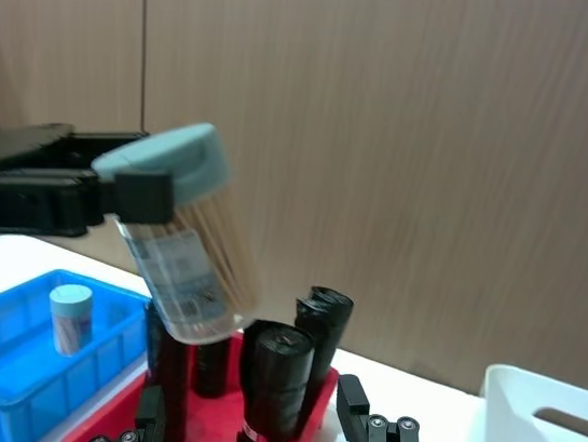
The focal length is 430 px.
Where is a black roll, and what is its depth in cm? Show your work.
Position in the image: (167, 353)
Endpoints: (147, 375), (187, 374)
Apparent size = √((187 − 147)² + (375 − 374)²) = 40 px
Physical size ≈ 3.7 cm
Depth = focal length × physical size / apparent size = 430 × 3.7 / 40 = 39.8 cm
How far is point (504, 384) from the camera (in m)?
0.43
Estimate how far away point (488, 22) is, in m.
0.44
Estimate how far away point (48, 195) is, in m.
0.13
